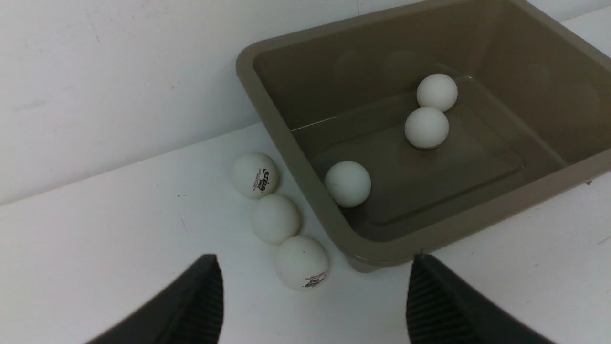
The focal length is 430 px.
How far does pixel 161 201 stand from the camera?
14.44 inches

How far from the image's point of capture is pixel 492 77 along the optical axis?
458 millimetres

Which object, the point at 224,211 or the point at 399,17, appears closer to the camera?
the point at 224,211

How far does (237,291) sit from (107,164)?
0.171 metres

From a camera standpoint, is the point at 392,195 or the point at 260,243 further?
the point at 392,195

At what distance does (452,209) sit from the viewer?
0.372 meters

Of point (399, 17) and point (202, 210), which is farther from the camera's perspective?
point (399, 17)

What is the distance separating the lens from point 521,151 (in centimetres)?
42.0

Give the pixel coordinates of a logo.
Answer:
[260, 177]

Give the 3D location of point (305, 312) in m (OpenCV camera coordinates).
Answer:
(-0.002, 0.097, 0.311)

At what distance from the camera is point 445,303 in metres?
0.093

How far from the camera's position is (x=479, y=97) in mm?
467

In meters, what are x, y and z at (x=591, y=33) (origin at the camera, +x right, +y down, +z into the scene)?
(0.378, -0.192, 0.575)

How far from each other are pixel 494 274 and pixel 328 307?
0.135 metres

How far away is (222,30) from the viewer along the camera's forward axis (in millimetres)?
346

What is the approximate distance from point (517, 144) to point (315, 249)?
0.247 m

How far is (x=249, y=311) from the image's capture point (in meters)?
0.309

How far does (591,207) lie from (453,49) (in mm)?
200
